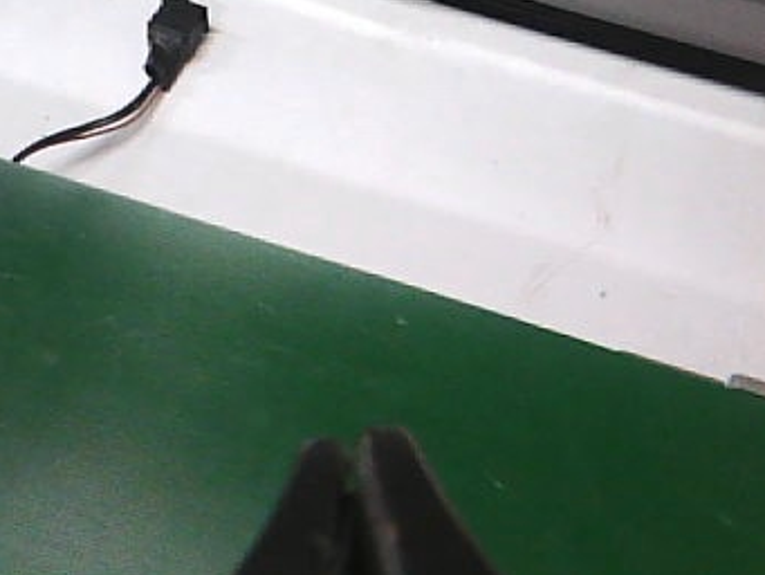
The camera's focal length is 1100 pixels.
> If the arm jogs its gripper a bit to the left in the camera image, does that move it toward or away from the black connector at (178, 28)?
toward
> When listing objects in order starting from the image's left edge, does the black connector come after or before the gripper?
before
